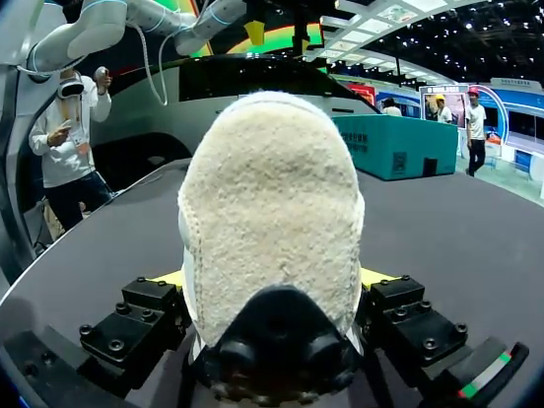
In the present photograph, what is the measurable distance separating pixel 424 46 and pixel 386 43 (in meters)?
1.229

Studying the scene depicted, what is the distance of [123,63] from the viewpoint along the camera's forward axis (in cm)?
234.3

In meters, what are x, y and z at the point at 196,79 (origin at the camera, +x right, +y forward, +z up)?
(-0.942, 2.135, 1.531)

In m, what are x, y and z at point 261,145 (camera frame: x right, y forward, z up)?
(-0.003, 0.061, 0.018)

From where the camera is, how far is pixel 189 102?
86.49 inches

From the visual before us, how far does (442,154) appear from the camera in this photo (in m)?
0.397

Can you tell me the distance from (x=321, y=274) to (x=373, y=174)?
44.8 cm

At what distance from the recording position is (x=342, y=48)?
16.279 feet

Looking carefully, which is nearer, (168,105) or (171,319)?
(171,319)

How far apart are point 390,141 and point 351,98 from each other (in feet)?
8.823

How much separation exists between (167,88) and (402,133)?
268.4 cm

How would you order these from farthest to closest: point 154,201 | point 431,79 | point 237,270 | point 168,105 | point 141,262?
point 431,79, point 168,105, point 154,201, point 141,262, point 237,270

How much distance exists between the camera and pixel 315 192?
0.210 ft

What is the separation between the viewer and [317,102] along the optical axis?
8.048 feet

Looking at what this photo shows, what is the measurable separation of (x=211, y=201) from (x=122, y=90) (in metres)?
3.128

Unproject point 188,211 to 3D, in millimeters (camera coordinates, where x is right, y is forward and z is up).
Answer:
(-27, 64, -3)

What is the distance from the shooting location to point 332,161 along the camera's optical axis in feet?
0.210

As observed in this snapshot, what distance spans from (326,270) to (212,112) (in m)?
2.592

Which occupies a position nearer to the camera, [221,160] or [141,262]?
[221,160]

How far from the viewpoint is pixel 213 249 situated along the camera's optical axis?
0.202 ft

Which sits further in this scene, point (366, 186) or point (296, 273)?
point (366, 186)

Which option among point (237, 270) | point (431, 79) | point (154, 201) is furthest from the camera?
point (431, 79)

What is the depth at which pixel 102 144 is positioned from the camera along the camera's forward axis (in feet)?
6.743
